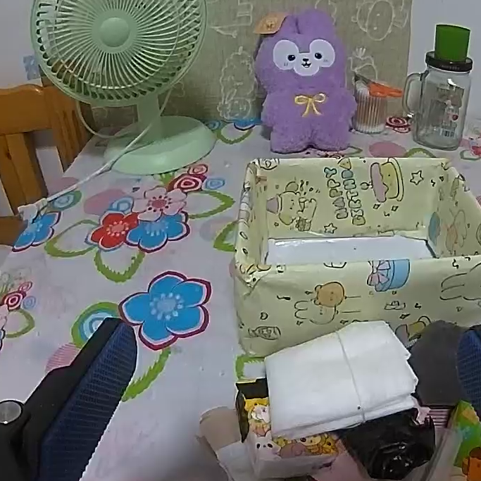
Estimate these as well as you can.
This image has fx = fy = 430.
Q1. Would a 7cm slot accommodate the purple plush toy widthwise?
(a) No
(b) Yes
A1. a

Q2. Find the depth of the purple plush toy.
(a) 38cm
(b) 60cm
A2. b

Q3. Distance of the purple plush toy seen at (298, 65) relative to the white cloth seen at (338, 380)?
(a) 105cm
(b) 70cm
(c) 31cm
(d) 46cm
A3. d

